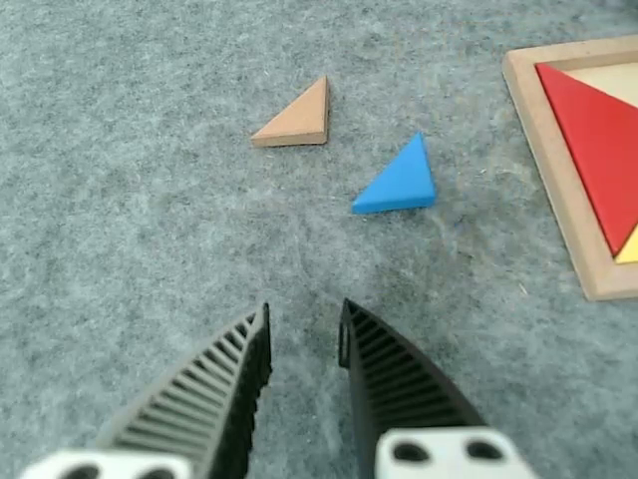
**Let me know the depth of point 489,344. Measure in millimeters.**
164 mm

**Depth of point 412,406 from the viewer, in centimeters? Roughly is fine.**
9 cm

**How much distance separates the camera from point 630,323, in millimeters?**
163 mm

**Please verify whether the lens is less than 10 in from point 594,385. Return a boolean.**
True

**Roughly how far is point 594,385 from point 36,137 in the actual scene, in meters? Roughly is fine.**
0.27 m

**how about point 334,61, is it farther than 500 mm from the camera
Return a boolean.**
False

